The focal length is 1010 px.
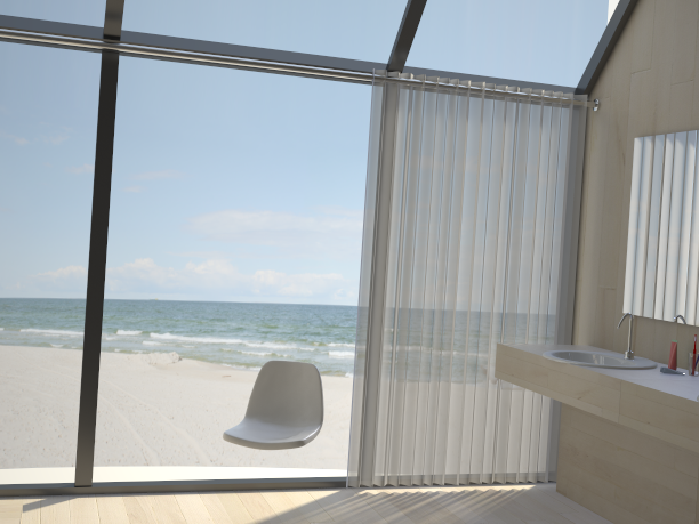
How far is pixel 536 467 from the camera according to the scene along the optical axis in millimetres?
5297

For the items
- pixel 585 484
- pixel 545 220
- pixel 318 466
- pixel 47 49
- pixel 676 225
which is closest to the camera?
pixel 676 225

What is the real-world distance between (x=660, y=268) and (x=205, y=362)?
36.8 ft

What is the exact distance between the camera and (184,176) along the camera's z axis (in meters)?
15.0

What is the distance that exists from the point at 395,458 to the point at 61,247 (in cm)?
1051

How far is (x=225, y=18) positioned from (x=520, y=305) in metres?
10.8

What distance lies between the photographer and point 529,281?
524 centimetres

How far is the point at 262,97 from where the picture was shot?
15132 millimetres

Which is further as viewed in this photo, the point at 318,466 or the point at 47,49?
the point at 318,466

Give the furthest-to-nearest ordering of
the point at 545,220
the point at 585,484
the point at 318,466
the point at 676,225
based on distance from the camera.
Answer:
1. the point at 318,466
2. the point at 545,220
3. the point at 585,484
4. the point at 676,225

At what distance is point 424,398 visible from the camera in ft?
16.8

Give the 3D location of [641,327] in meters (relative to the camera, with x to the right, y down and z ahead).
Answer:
(1.41, 0.32, 4.80)

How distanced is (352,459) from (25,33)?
8.19 ft

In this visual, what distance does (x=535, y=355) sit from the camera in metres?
4.72

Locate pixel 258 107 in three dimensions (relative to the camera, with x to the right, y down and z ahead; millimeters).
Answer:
(-1341, -2293, 15128)

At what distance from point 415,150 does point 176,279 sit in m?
10.4

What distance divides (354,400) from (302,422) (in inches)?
18.1

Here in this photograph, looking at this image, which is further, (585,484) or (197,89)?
(197,89)

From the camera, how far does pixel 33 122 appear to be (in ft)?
47.3

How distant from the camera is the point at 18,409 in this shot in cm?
1455

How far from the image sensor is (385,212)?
5030 millimetres

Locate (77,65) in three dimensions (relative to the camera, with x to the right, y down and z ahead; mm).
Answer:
(-3835, -2779, 14570)

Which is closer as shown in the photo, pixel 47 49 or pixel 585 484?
pixel 585 484
